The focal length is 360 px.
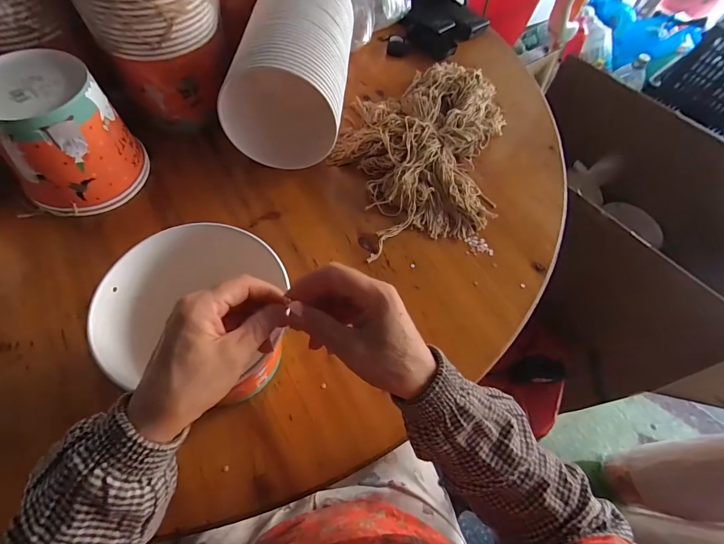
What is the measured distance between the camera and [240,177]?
1.802ft

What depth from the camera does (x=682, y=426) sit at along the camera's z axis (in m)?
1.237

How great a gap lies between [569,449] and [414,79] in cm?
112.0

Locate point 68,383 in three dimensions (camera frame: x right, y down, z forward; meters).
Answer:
(-0.333, 0.126, 0.393)

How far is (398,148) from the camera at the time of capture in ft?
1.847

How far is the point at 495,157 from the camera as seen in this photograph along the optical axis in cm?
64.2

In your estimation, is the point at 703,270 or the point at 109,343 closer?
the point at 109,343

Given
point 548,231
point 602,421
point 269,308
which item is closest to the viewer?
point 269,308

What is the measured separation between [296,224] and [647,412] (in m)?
1.320

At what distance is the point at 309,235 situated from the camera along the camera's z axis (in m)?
0.515

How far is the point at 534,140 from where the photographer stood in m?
0.664

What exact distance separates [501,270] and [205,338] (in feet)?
1.363

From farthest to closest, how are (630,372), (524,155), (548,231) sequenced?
(630,372)
(524,155)
(548,231)

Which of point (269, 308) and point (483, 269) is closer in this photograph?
point (269, 308)

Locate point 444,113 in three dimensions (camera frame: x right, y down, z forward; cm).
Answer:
(13.5, -26.4, 61.3)

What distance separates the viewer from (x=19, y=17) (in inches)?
16.38

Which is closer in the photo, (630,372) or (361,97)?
(361,97)

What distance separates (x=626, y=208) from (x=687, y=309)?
48.2 cm

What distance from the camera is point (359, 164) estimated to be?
57.4 centimetres

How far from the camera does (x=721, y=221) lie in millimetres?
844

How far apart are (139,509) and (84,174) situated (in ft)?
1.366

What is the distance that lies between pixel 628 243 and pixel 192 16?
0.788 meters

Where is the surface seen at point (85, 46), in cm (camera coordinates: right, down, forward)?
(-38.7, -31.4, 48.1)
